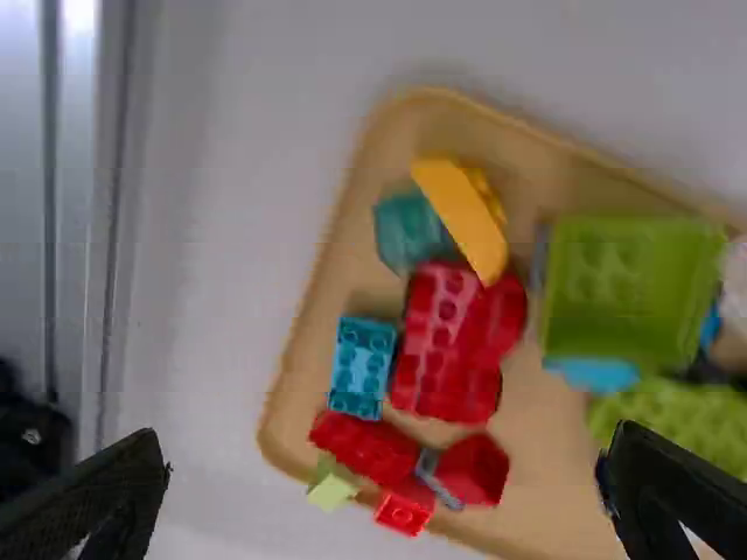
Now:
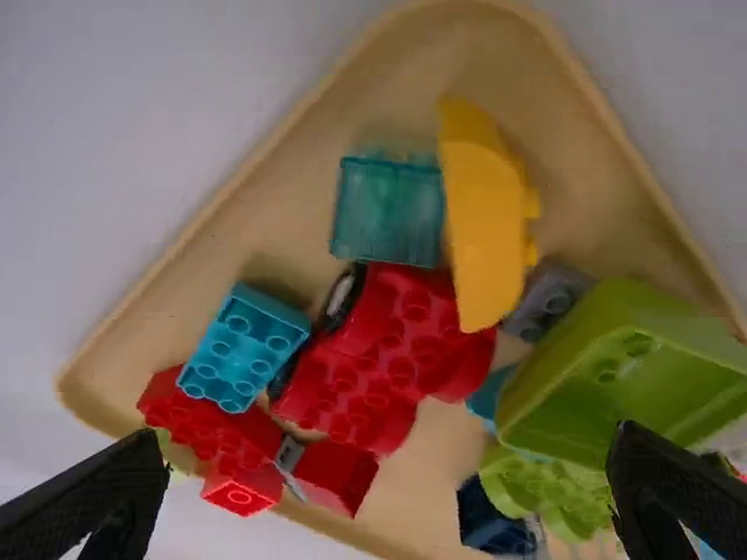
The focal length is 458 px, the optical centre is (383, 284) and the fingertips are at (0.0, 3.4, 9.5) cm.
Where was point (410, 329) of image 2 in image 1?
[456, 300]
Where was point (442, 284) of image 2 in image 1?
[466, 264]
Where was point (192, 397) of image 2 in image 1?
[339, 412]
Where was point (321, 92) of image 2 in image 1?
[347, 178]
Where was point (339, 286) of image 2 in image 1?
[404, 293]
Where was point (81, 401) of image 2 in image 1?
[278, 455]
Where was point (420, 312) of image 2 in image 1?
[457, 286]
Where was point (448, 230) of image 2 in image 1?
[445, 226]
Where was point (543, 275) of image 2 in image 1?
[536, 237]
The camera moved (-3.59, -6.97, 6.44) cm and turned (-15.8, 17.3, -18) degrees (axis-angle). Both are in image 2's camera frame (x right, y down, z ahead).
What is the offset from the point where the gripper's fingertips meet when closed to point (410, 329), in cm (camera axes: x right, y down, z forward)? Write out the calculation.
In image 1: (456, 300)
Lens distortion: small
With the camera's turn undone = (456, 300) rotated by (15.8, -17.3, 18) degrees = (330, 173)
Shift in y = 173 - 329 = -156 px
Pixels from centre = 173 - 284 = -111 px
Depth = (focal length × move down - pixels from centre × move ahead) / shift = (458 × (-6.97) - (-111) × 6.44) / (-156) = (-3192.26 - (-714.84)) / (-156) = -2477.42 / (-156) = 15.9 cm
Right of the camera = (x - centre x) × depth / focal length = (410 - 383) × 15.9 / 458 = 0.9 cm
Down from the camera = (y - centre y) × depth / focal length = (329 - 284) × 15.9 / 458 = 1.6 cm
From the fingertips = (right, down, depth) - fingertips = (0.9, 1.6, 15.9) - (0.0, 3.4, 9.5) = (0.9, -1.8, 6.4) cm
Between the fingers? no
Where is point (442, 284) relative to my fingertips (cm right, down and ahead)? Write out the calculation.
In image 1: (466, 264)
Lens distortion: small
With the camera's turn undone = (466, 264) rotated by (15.8, -17.3, 18) degrees = (351, 141)
Shift in y = 141 - 284 = -143 px
Pixels from centre = 141 - 284 = -143 px
Depth = (focal length × move down - pixels from centre × move ahead) / shift = (458 × (-6.97) - (-143) × 6.44) / (-143) = (-3192.26 - (-920.92)) / (-143) = -2271.34 / (-143) = 15.9 cm
Right of the camera = (x - centre x) × depth / focal length = (442 - 383) × 15.9 / 458 = 2.0 cm
Down from the camera = (y - centre y) × depth / focal length = (284 - 284) × 15.9 / 458 = 0.0 cm
From the fingertips = (right, down, depth) - fingertips = (2.0, 0.0, 15.9) - (0.0, 3.4, 9.5) = (2.0, -3.4, 6.4) cm
Between the fingers? no
